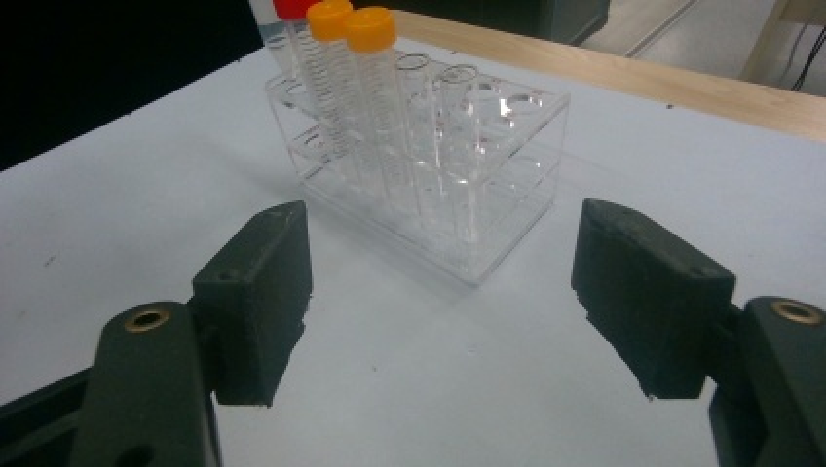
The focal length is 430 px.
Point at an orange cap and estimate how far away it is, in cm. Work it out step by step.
Location: (369, 24)
Edge pixels: (348, 33), (394, 25)
Apparent span = sqrt((394 - 348)**2 + (33 - 25)**2) = 47 px
Actual span ~ 1.9 cm
Distance from the camera = focal length * actual span / apparent span = 430 * 1.9 / 47 = 17.4 cm
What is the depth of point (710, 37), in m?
1.808
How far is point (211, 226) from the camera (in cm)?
27.8
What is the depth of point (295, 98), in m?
0.241
